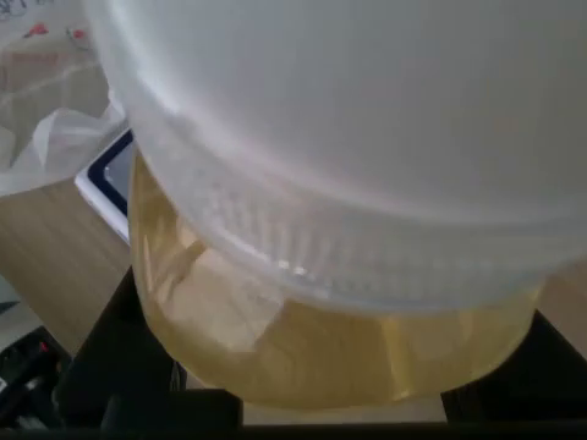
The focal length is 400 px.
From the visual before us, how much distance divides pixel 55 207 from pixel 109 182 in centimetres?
11.3

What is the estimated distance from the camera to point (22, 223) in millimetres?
417

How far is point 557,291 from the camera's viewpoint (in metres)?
0.458

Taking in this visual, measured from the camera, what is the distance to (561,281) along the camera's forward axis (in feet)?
1.510

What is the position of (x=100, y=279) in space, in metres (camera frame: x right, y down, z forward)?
(-0.202, 0.062, 0.408)

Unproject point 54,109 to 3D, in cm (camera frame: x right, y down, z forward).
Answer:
(-26.3, -12.2, 42.2)

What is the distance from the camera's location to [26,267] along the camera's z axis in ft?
1.319

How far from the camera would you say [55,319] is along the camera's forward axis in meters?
0.388

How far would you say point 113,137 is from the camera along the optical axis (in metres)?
0.406

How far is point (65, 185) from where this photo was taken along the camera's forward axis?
43.7cm

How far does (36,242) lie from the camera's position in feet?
1.351

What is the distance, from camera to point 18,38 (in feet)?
1.395

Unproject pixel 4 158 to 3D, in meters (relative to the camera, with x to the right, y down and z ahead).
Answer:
(-0.276, -0.059, 0.361)
